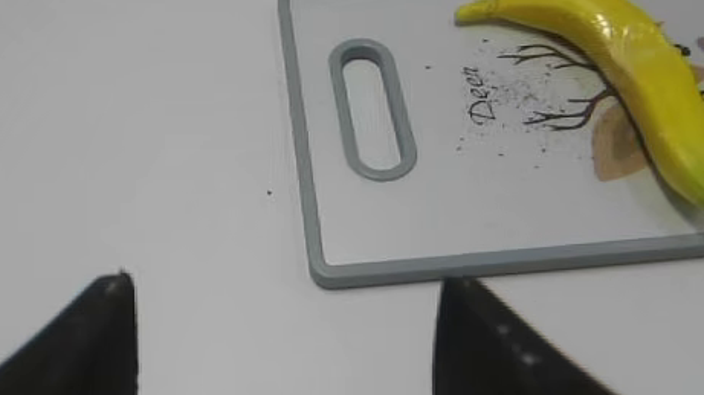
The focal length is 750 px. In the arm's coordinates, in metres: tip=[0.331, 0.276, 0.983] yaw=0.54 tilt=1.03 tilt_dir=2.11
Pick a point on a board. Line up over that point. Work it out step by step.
Board: pixel (388, 264)
Going straight down, the gripper lands: below the picture
Gap right in the picture ≈ 0.056 m
Gap up in the picture ≈ 0.134 m
Picture right, in the arm's axes = (cos(yaw), sin(yaw)) = (cos(0.54), sin(0.54)) = (0.858, 0.514)
Picture up, in the arm's axes = (-sin(yaw), cos(yaw)) = (-0.514, 0.858)
Move = gap right · picture right + gap up · picture up = 0.056 · (0.858, 0.514) + 0.134 · (-0.514, 0.858) = (-0.021, 0.144) m
Goal = tip + move = (0.331, 0.276) + (-0.021, 0.144) = (0.310, 0.420) m
Length of the move = √((-0.021)² + 0.144²) = 0.146 m
Lined up already (within 0.02 m)? 0.146 ≥ 0.02, so no
